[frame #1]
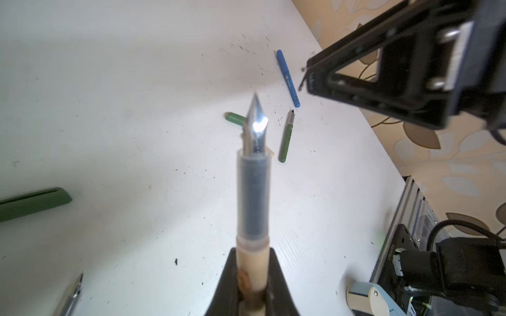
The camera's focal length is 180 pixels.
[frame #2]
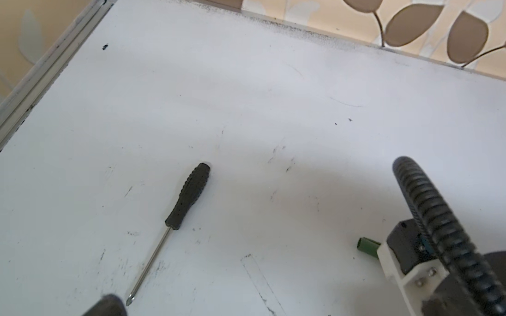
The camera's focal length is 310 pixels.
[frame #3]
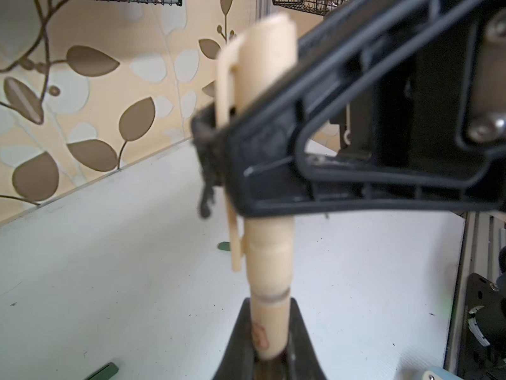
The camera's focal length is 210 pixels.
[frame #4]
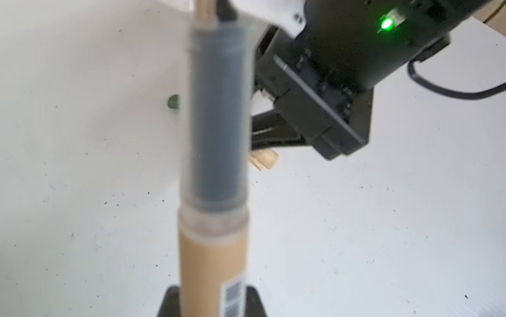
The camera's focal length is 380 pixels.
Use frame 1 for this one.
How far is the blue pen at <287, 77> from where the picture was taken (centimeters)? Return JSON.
{"result_cm": 39.4}

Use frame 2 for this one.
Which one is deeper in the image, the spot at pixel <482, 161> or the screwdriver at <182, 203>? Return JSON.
{"result": "spot at pixel <482, 161>"}

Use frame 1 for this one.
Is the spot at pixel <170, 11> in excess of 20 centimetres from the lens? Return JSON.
{"result": true}

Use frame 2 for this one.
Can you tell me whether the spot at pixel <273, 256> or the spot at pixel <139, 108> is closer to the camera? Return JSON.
{"result": "spot at pixel <273, 256>"}

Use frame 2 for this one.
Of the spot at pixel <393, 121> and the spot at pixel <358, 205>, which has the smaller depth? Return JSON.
{"result": "spot at pixel <358, 205>"}

